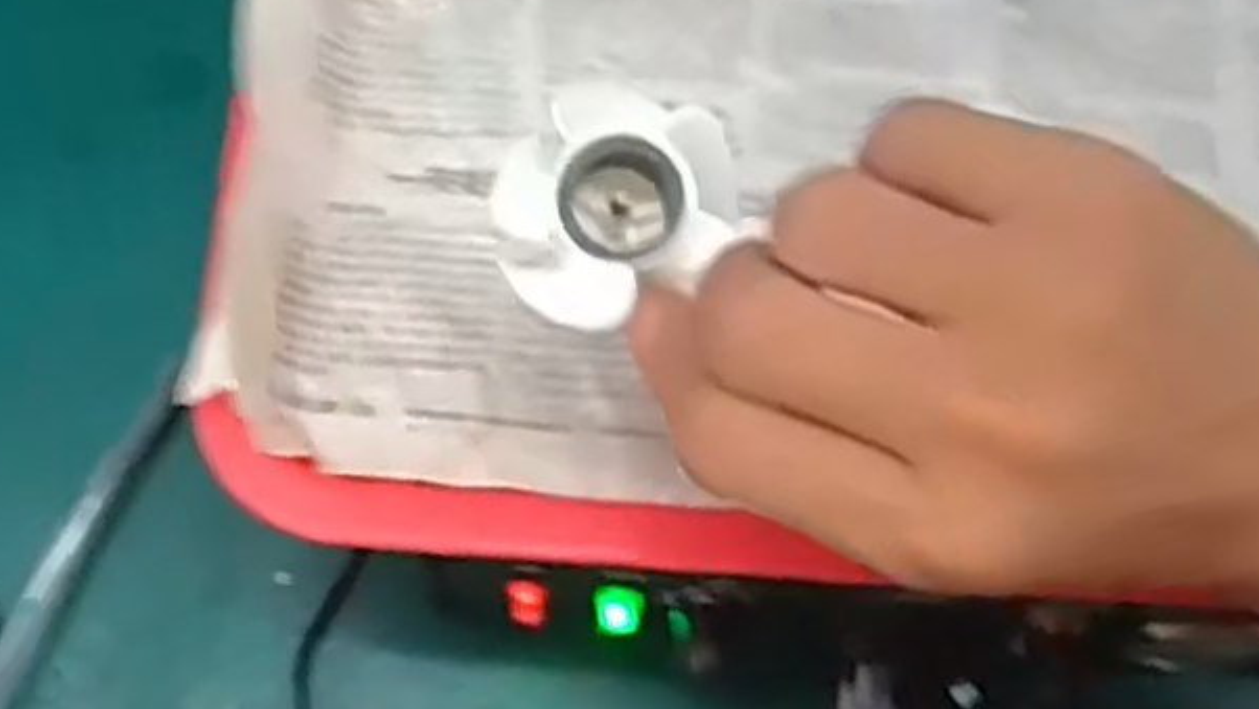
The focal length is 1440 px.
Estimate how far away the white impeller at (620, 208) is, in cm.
26.1
